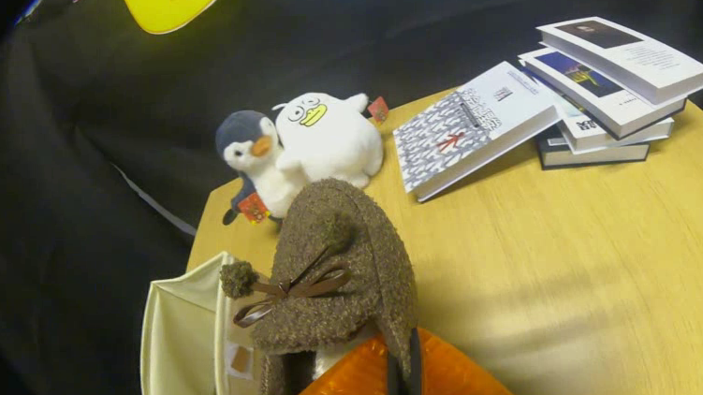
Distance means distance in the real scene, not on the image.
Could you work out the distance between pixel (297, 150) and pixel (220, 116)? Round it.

around 14 in

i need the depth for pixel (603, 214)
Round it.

around 11 in

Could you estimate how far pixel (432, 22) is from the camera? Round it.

around 19 in

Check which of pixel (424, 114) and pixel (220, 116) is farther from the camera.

pixel (220, 116)

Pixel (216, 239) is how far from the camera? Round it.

around 26 in

